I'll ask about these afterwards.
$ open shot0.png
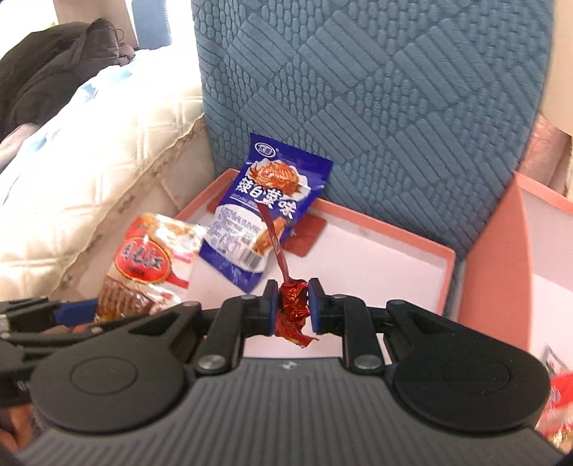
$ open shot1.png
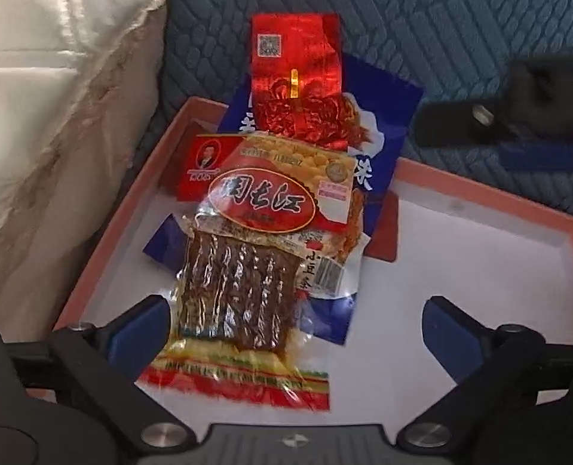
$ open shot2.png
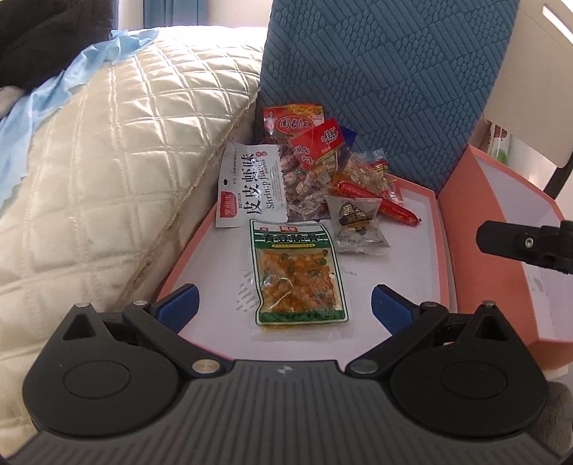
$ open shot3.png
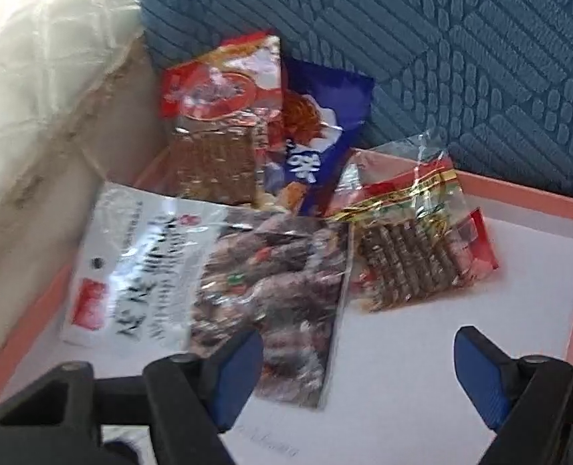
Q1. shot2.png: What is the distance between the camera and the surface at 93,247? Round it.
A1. 6 in.

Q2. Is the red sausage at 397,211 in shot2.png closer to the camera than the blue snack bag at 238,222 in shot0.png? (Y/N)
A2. N.

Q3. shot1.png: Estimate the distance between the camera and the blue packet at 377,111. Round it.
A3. 11 in.

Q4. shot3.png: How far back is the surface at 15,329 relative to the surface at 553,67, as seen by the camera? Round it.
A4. 3 in.

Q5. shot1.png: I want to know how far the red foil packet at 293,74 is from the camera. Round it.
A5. 10 in.

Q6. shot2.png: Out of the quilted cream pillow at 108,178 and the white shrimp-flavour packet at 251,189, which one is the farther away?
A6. The white shrimp-flavour packet.

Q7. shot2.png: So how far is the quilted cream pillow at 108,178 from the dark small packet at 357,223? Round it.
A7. 12 in.

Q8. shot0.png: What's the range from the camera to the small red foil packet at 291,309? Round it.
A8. 5 in.

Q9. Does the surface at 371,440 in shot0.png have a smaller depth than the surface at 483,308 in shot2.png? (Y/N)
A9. Y.

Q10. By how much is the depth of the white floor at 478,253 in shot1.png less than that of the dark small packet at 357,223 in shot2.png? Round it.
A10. 2 in.

